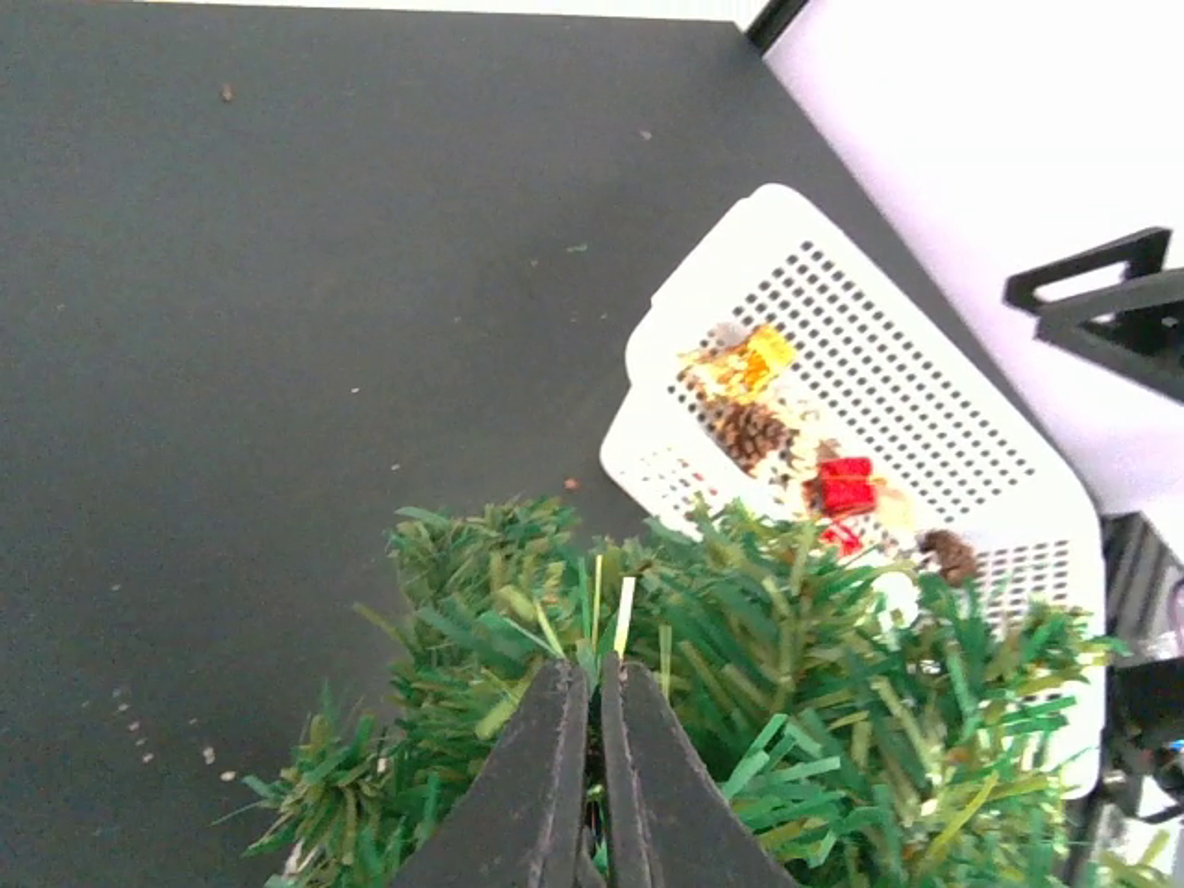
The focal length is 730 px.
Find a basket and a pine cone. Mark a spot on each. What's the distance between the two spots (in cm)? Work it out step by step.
Basket: at (901, 396), depth ~ 54.6 cm
Pine cone: at (951, 550), depth ~ 53.7 cm
Gap across the image ~ 11.9 cm
Depth gap = 54.6 - 53.7 = 0.9 cm
Distance = sqrt(gap across the image**2 + depth gap**2) = sqrt(11.9**2 + 0.9**2) = 11.9 cm
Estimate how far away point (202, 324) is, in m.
0.36
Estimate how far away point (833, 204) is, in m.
0.77
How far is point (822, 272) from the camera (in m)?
0.52
